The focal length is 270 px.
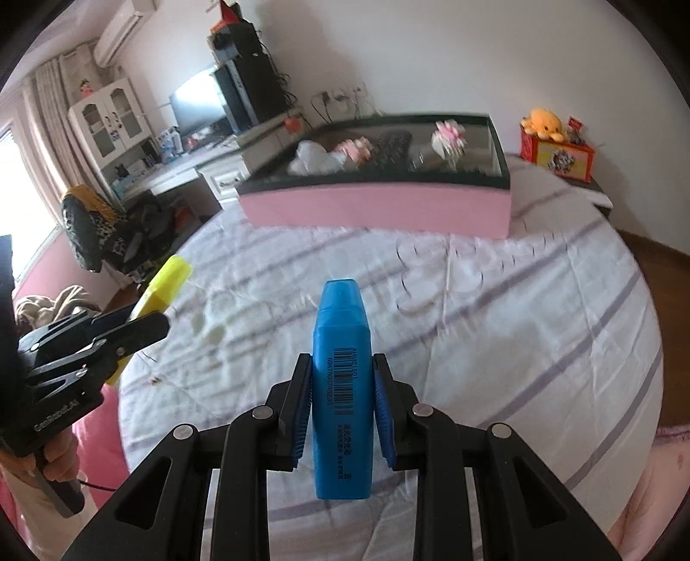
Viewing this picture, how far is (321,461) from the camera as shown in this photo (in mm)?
88

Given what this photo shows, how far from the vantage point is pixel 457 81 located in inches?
30.86

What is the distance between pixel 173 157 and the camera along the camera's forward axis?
156.8 centimetres

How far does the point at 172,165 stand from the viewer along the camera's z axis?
1.317 meters

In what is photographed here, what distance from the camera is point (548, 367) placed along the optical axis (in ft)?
0.363

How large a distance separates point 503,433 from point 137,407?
25.2 cm

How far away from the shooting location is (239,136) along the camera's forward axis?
91.1 cm

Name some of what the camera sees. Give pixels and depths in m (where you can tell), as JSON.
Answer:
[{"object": "yellow highlighter", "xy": [166, 281], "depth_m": 0.141}, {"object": "yellow plush toy", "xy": [541, 123]}, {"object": "red box", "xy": [556, 158]}, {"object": "blue highlighter", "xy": [341, 389], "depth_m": 0.098}]

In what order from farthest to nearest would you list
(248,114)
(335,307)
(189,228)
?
(189,228) → (248,114) → (335,307)

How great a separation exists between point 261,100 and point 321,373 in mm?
1286

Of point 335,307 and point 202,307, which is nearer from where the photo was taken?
point 335,307

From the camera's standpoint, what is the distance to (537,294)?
0.467 feet

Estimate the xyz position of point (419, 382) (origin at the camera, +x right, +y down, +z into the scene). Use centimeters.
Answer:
(4.3, 4.7, 13.3)

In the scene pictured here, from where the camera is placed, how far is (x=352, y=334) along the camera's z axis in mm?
110

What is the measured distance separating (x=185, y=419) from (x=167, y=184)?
4.844ft

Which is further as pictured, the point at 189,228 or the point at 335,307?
the point at 189,228

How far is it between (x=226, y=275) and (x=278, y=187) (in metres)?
0.101

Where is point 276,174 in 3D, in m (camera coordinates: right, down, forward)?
(-0.081, -0.156, 0.311)
